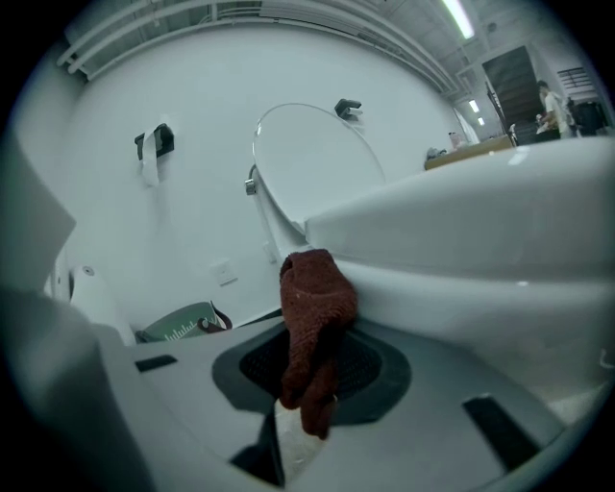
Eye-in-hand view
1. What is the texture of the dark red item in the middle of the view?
Fuzzy and woolly
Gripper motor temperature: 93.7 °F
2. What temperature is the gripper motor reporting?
The gripper motor is reporting 93.7 °F.
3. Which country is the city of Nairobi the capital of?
Kenya
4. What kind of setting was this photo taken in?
An indoor room with white walls
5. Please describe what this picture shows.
A wide-angle wrist camera view shows a gripper and a fuzzy item beside a large glossy fixture with a raised lid, with a person in the background.
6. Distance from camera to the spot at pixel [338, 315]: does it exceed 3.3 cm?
Yep
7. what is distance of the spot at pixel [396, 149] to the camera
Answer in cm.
93.8
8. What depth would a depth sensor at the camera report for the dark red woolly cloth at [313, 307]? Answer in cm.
7.7
